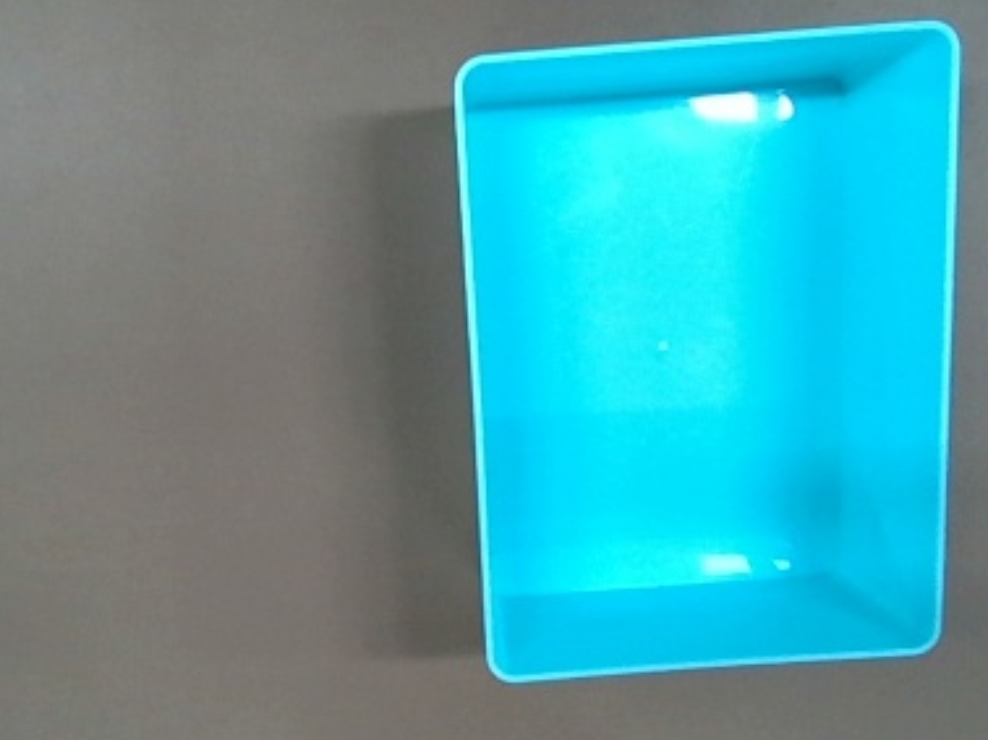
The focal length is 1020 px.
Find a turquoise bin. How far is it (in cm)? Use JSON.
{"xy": [712, 220], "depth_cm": 58.1}
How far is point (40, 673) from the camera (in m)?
0.648
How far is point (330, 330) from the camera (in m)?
0.604
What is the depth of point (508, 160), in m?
0.579
